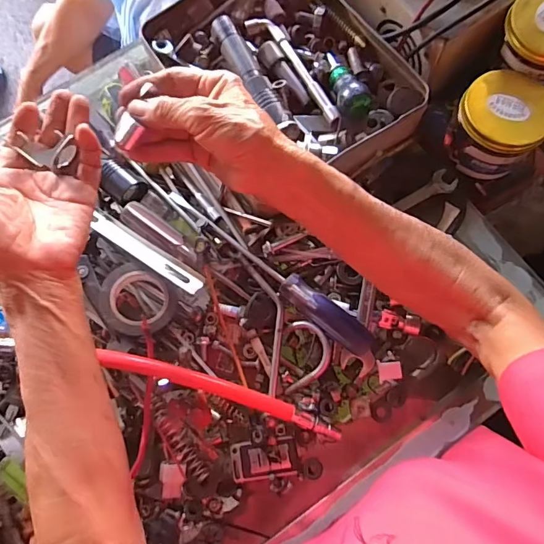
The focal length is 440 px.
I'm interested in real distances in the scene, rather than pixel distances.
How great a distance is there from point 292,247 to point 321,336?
0.090m

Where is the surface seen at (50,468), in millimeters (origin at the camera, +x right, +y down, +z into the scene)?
(-150, 133, 298)

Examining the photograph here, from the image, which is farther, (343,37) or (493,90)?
(343,37)

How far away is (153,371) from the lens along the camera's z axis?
15.02 inches

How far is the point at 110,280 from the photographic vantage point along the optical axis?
1.298 feet

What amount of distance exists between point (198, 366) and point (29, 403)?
5.49 inches

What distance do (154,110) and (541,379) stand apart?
30.9 centimetres

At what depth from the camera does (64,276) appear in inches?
12.62

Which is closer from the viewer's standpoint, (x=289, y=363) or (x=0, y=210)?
(x=0, y=210)

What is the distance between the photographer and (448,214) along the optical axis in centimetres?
43.2

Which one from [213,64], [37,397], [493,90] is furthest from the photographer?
[213,64]

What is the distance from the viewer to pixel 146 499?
0.381 metres

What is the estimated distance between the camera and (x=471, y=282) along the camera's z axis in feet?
1.056

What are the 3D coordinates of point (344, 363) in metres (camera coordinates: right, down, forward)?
(0.065, 0.082, 0.394)

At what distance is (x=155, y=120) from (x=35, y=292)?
0.493ft

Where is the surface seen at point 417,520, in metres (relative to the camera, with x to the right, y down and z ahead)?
(0.090, 0.153, 0.272)

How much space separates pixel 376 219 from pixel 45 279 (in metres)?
0.242

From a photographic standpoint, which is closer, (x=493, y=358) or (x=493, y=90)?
(x=493, y=358)

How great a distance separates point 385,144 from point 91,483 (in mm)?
382

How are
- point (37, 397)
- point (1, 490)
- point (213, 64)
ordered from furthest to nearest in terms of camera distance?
point (213, 64) > point (1, 490) > point (37, 397)

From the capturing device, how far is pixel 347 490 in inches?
15.15

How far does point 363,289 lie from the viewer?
0.403 meters

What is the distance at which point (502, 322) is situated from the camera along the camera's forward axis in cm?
31.2
